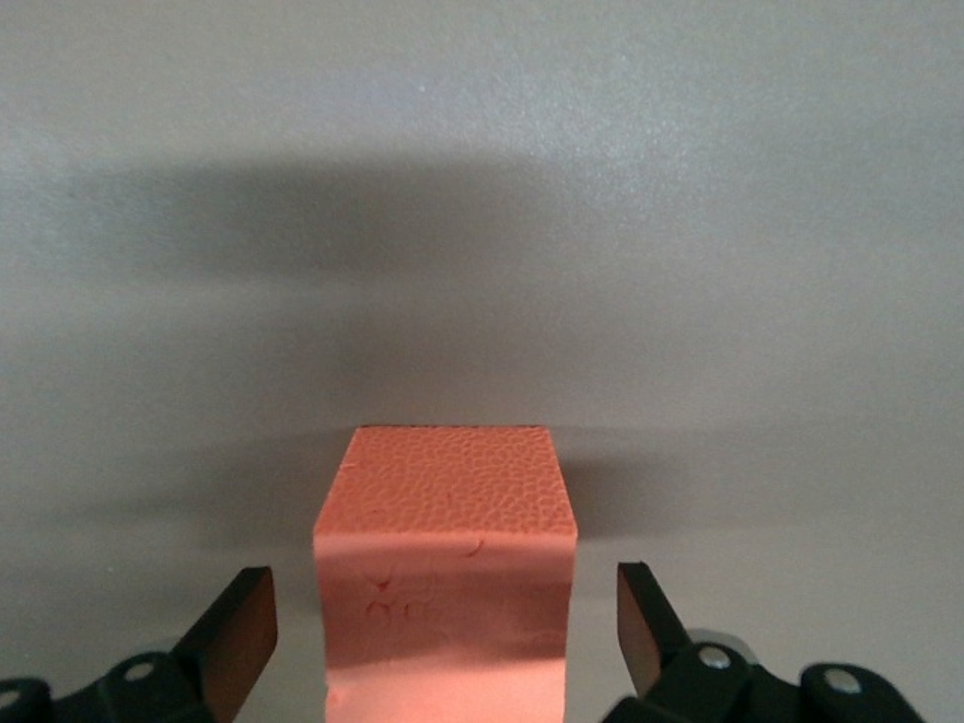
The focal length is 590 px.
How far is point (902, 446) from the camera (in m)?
0.188
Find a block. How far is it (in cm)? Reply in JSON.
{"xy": [446, 526], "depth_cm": 13.0}
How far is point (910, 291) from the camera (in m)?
0.173
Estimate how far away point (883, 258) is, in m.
0.170
